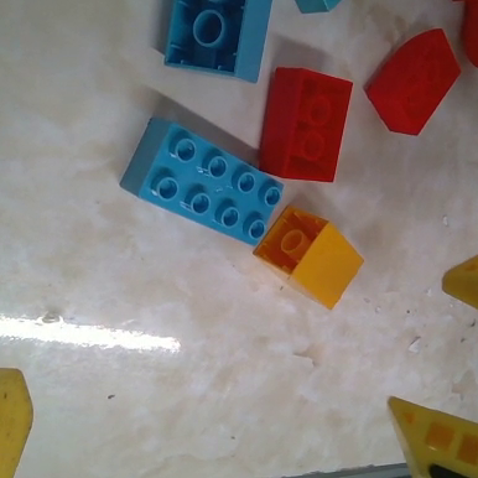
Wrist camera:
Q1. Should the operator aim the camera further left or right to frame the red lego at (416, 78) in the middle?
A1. right

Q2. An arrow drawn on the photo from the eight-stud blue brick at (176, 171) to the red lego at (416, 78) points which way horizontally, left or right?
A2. right

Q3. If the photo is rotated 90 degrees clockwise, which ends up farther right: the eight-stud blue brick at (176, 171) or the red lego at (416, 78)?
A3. the red lego

